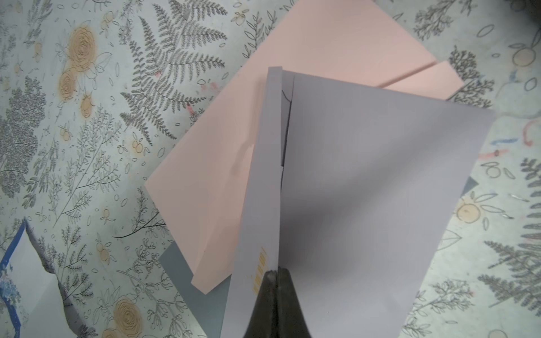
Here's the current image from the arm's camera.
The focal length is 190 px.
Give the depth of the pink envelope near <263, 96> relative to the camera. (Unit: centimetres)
14.1 centimetres
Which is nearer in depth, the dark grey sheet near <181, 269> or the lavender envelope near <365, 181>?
the lavender envelope
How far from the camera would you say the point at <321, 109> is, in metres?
0.121 metres
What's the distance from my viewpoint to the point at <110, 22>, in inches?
7.3 inches
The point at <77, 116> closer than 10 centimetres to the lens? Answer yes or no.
no
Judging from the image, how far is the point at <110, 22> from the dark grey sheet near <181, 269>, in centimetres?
23.1 centimetres
